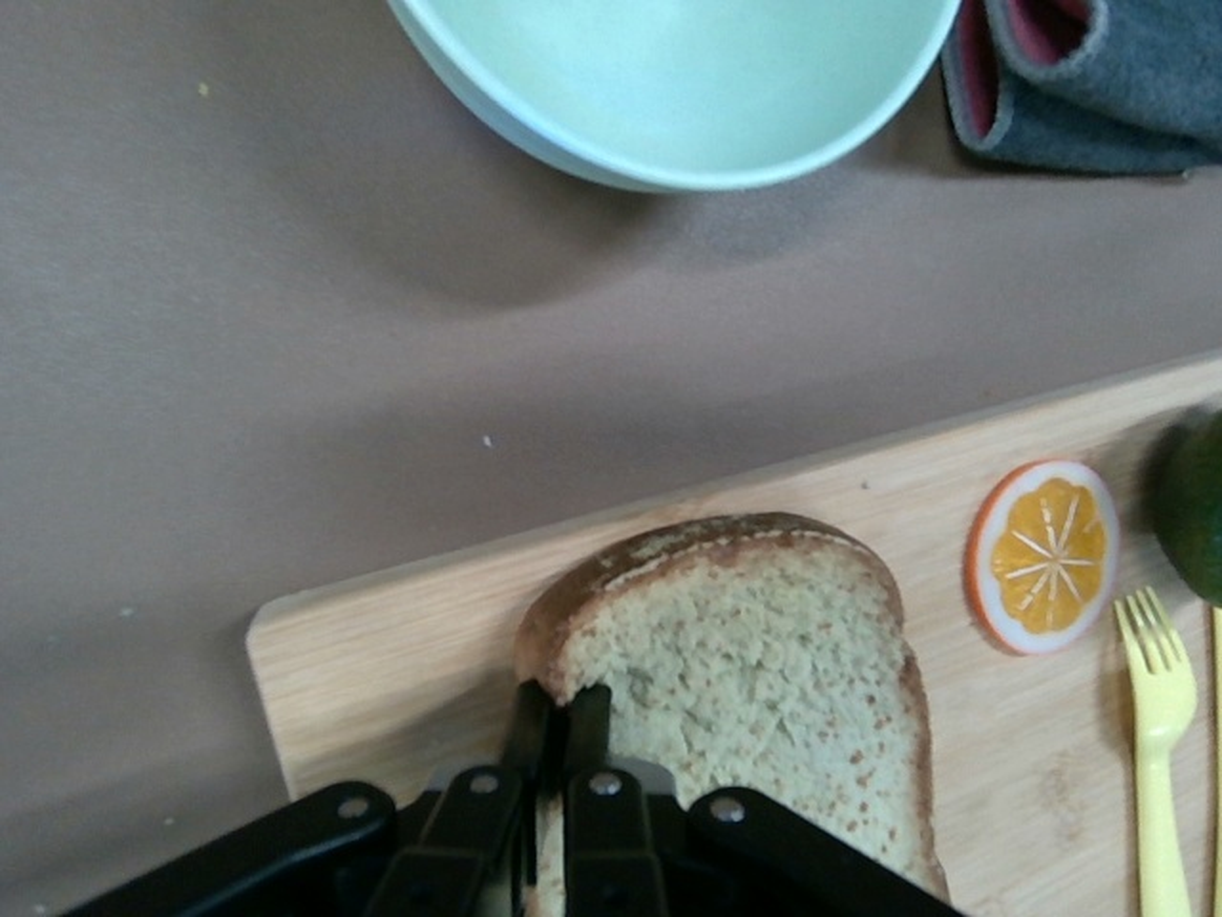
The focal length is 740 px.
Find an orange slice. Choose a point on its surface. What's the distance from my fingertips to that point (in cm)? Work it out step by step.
Where the fingertips would meet: pixel (567, 730), depth ≈ 16.4 cm
Orange slice: pixel (1045, 533), depth ≈ 21.2 cm
Forward = object depth − fingertip depth = 21.2 − 16.4 = 4.8 cm
Right of the fingertips ≈ 13.5 cm
Down from the fingertips ≈ -3.9 cm
Straight-line distance = √(forward² + right² + down²) = √(4.8² + 13.5² + (-3.9)²) = 14.8 cm
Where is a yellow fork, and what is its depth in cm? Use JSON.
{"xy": [1165, 686], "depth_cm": 22.7}
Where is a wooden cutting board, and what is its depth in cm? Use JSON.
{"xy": [384, 673], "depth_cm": 16.1}
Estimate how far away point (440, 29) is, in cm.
11.3
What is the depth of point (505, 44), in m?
0.151
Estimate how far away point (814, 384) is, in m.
0.203
